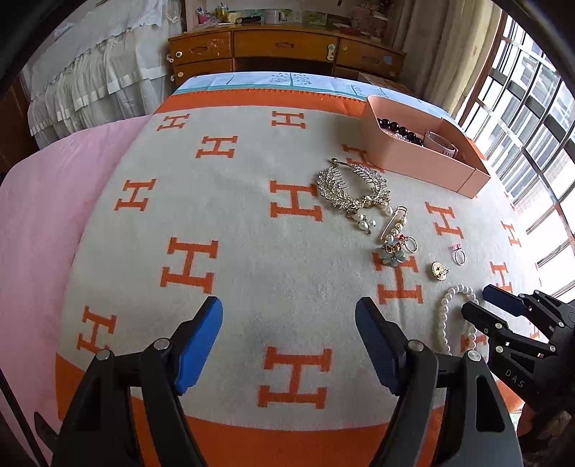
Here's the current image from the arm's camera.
Question: Less than 10 cm between the lens and the spot at (x=133, y=318)?
[A] Yes [B] No
Answer: B

Question: Give me the depth of the spot at (x=99, y=296).
[A] 92 cm [B] 49 cm [C] 14 cm [D] 26 cm
Answer: C

Question: How far is the spot at (x=360, y=337) from where the picture was taken?
[A] 14 cm [B] 24 cm
Answer: A

Question: Distance from the spot at (x=348, y=109) to the spot at (x=99, y=296)?
[A] 84 cm [B] 20 cm [C] 41 cm [D] 10 cm
Answer: C

Question: Checking: how far is the spot at (x=444, y=290) from my camera right now?
[A] 31 cm [B] 16 cm
Answer: B

Question: So how far away from us is the spot at (x=223, y=329) in this picture?
[A] 22 cm [B] 14 cm
Answer: B

Question: The spot at (x=223, y=329) and the spot at (x=133, y=318): distance?
[A] 12 cm [B] 8 cm
Answer: B

Question: What's the as-the-crow-flies distance from the spot at (x=427, y=292) to the spot at (x=444, y=290)?
[A] 4 cm [B] 2 cm [C] 1 cm [D] 8 cm
Answer: B

